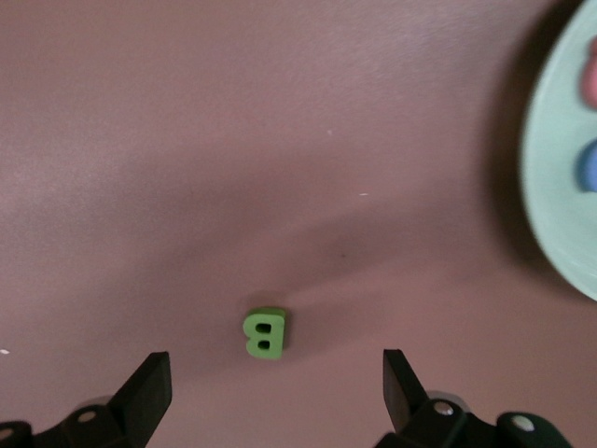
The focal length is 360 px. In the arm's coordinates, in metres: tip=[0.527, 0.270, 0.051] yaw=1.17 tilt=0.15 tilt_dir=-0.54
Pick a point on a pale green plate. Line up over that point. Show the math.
Pale green plate: at (561, 123)
Where the gripper would land: (283, 298)
Error right in the picture ≈ 0.148 m
Error up in the picture ≈ 0.102 m
Picture right, in the arm's axes = (cos(yaw), sin(yaw)) = (cos(1.17), sin(1.17)) = (0.390, 0.921)
Picture up, in the arm's axes = (-sin(yaw), cos(yaw)) = (-0.921, 0.390)
Move = error right × picture right + error up × picture up = 0.148 × (0.390, 0.921) + 0.102 × (-0.921, 0.390) = (-0.036, 0.176) m
Goal = tip + move = (0.527, 0.270) + (-0.036, 0.176) = (0.491, 0.446) m
Distance to move = √((-0.036)² + 0.176²) = 0.180 m
Already lined up (within 0.02 m)? 0.180 ≥ 0.02, so no
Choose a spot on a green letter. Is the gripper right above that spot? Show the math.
Green letter: at (264, 322)
Where the gripper would land: (283, 298)
Error right in the picture ≈ -0.011 m
Error up in the picture ≈ -0.011 m
Picture right, in the arm's axes = (cos(yaw), sin(yaw)) = (cos(1.17), sin(1.17)) = (0.390, 0.921)
Picture up, in the arm's axes = (-sin(yaw), cos(yaw)) = (-0.921, 0.390)
Move = error right × picture right + error up × picture up = -0.011 × (0.390, 0.921) + (-0.011) × (-0.921, 0.390) = (0.006, -0.014) m
Goal = tip + move = (0.527, 0.270) + (0.006, -0.014) = (0.533, 0.256) m
Distance to move = √(0.006² + (-0.014)²) = 0.015 m
Lined up (within 0.02 m)? 0.015 < 0.02, so yes
